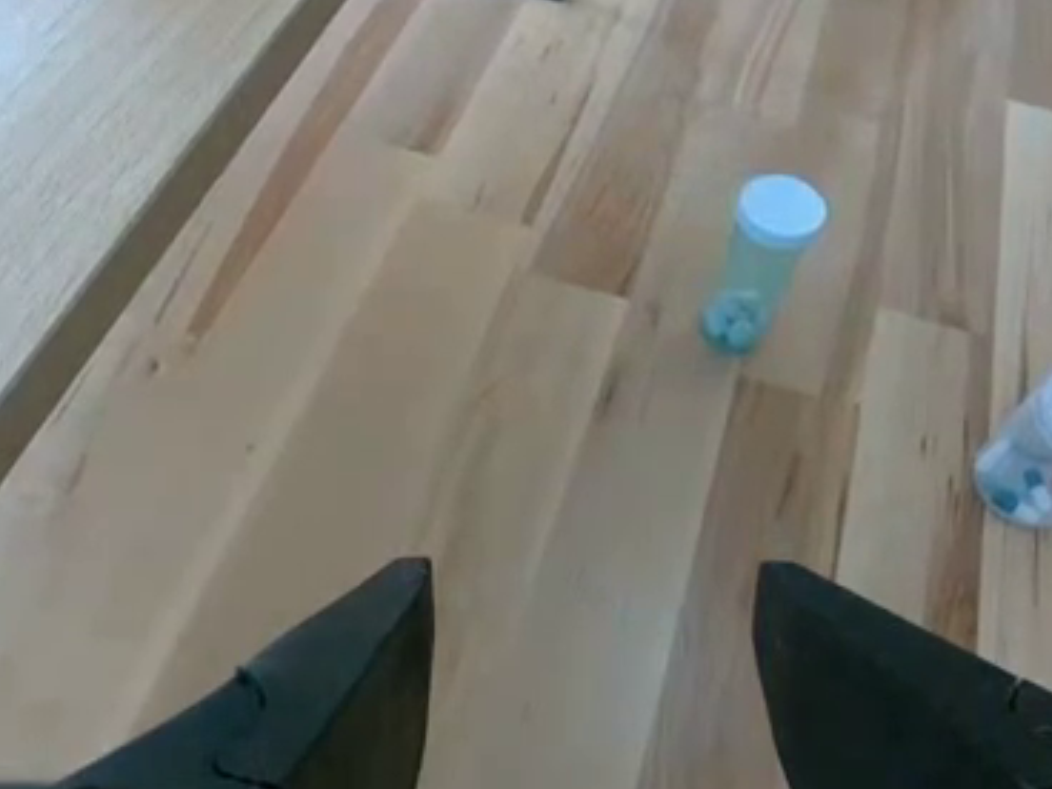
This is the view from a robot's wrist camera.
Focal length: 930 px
How wide does the hand have to open to take the white cap at (784, 210)? Answer: 2.8 cm, roughly.
what is distance of the white cap at (784, 210) to the camera Answer: Roughly 28.1 cm from the viewpoint.
